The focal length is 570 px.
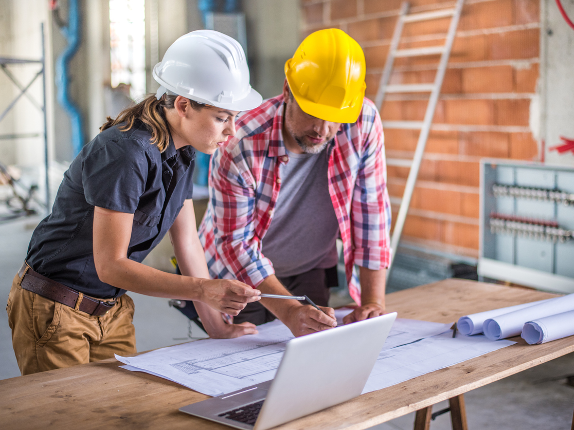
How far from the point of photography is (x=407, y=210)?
13.6 ft

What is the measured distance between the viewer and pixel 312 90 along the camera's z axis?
1.63m

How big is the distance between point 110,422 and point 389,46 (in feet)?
13.0

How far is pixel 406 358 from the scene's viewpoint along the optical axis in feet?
4.44

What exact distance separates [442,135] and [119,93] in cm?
262

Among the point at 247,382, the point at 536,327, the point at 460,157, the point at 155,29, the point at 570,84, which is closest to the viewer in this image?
the point at 247,382

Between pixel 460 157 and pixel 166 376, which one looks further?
pixel 460 157

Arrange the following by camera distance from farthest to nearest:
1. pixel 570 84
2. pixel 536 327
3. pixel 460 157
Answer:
pixel 460 157 → pixel 570 84 → pixel 536 327

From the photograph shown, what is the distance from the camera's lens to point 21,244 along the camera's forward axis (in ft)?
14.8

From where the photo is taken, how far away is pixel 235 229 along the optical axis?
5.65 feet

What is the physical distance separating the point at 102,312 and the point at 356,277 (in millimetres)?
903

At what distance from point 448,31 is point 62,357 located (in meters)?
3.42

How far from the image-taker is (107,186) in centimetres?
120

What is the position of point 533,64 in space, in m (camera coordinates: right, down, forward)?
(1.45, -0.88, 3.32)

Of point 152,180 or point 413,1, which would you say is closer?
point 152,180

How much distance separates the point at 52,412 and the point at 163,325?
9.77 feet

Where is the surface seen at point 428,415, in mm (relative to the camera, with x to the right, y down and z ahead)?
(466, 661, 1863)

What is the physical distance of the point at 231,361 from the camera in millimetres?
1344

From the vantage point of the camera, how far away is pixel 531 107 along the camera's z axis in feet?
11.0

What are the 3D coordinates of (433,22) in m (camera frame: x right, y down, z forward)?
(1.05, -1.38, 4.04)

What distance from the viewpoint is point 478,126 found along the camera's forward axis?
378 centimetres

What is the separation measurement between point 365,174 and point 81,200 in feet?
2.99

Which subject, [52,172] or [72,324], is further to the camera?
[52,172]
